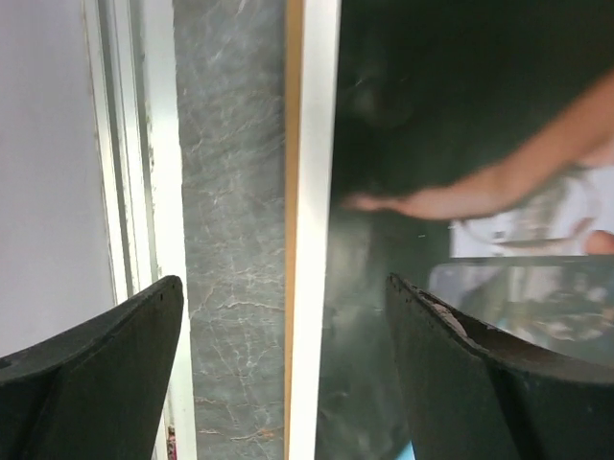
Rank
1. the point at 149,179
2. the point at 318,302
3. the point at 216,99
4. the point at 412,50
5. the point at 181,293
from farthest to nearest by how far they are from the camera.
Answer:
the point at 149,179 → the point at 318,302 → the point at 216,99 → the point at 412,50 → the point at 181,293

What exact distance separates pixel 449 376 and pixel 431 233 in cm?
13.9

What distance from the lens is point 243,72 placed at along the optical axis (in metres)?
0.215

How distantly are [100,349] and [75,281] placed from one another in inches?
9.18

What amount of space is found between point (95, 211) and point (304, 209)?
0.167m

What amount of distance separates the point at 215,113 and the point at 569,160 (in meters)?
0.179

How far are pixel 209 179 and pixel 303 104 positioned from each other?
68mm

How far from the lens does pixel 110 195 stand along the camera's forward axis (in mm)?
296

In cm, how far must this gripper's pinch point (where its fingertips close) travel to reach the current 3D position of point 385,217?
9.4

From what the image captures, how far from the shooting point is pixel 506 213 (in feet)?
0.703

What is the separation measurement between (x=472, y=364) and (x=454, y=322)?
0.064 ft

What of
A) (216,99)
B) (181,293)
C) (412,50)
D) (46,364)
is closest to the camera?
(46,364)

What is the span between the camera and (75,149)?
10.61 inches

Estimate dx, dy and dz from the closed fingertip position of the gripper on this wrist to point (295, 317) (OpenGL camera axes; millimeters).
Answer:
(2, -34, -102)

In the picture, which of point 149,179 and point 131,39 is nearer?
point 131,39

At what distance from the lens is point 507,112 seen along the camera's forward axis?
20.1 cm

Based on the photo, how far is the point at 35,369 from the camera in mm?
67

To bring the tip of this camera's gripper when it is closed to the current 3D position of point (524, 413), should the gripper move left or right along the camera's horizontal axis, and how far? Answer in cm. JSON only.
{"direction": "right", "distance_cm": 4.2}

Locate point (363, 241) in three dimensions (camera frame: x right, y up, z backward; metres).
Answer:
(0.030, -0.007, -0.230)

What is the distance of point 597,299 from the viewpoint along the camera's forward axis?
22.0cm

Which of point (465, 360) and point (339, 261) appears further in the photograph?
point (339, 261)

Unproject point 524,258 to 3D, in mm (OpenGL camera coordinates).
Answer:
(112, -15, -220)

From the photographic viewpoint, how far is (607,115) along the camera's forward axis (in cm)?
19.5

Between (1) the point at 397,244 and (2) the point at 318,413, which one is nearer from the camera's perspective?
(1) the point at 397,244

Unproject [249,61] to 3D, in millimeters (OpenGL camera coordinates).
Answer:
(-30, 87, -213)

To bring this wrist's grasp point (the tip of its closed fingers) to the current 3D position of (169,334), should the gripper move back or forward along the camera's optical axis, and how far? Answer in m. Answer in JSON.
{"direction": "back", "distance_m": 0.022}

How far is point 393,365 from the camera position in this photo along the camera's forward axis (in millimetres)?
249
